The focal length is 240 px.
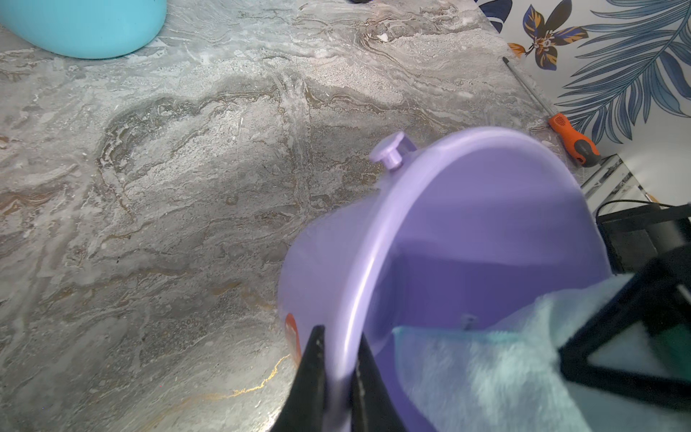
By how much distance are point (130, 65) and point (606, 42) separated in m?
0.76

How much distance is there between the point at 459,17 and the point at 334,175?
0.43 metres

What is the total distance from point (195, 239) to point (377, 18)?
1.380ft

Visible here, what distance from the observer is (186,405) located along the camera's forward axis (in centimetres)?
21.3

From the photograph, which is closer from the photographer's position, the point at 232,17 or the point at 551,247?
the point at 551,247

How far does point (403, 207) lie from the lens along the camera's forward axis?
78 mm

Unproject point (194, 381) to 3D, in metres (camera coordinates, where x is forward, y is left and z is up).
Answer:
(0.218, 0.132, -0.149)

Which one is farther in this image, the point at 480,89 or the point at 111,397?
the point at 480,89

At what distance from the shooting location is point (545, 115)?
0.46m

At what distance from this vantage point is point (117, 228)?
0.23m

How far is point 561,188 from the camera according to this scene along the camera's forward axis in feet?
0.44

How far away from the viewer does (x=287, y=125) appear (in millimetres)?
308

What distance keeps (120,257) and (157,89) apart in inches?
6.92

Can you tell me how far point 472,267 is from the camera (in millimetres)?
181

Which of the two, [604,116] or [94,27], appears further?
[604,116]

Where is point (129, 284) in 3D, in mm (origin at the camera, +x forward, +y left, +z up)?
(224, 196, -69)

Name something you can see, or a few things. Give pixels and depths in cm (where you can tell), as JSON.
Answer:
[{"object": "pale mint cloth", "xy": [486, 367]}, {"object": "orange-handled screwdriver", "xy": [572, 139], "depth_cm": 42.1}]

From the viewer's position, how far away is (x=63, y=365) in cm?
20.1
